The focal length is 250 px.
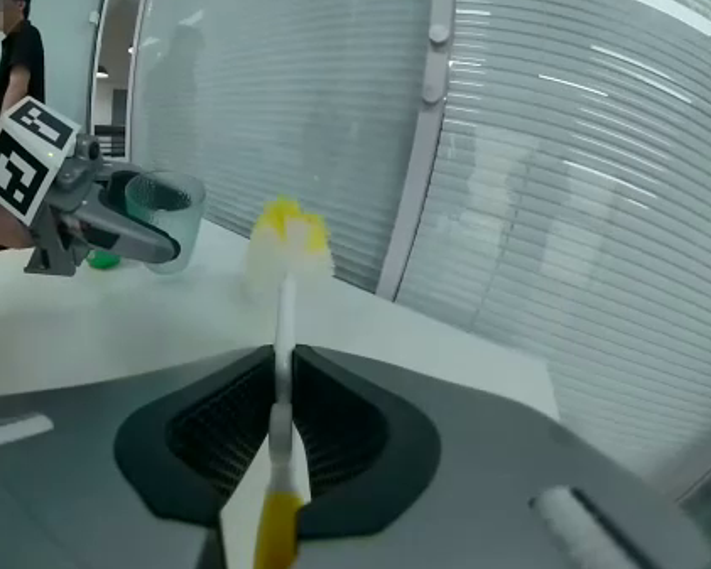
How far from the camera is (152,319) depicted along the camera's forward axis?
25.3 cm

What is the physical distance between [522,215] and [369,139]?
284 mm

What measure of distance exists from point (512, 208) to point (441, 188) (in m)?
0.12

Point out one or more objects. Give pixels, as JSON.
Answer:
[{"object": "brush", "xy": [289, 303]}]

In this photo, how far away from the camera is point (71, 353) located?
16.6cm

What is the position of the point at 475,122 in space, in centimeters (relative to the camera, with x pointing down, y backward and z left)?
(-23.5, -34.2, -20.0)

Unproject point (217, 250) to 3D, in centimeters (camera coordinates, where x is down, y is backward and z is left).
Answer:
(-5.5, -42.2, 25.4)

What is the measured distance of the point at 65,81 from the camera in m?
0.58

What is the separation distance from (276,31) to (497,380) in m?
0.74

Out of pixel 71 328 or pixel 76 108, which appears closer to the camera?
pixel 71 328

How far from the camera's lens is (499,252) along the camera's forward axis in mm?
416

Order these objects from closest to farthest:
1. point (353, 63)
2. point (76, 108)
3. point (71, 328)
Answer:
1. point (71, 328)
2. point (353, 63)
3. point (76, 108)

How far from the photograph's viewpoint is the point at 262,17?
1.123ft

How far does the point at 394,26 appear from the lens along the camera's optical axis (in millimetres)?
301

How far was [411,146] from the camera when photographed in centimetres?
38.9

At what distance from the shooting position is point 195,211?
18.5cm

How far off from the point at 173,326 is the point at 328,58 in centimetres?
52.4

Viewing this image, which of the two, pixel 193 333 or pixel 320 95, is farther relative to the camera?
pixel 320 95
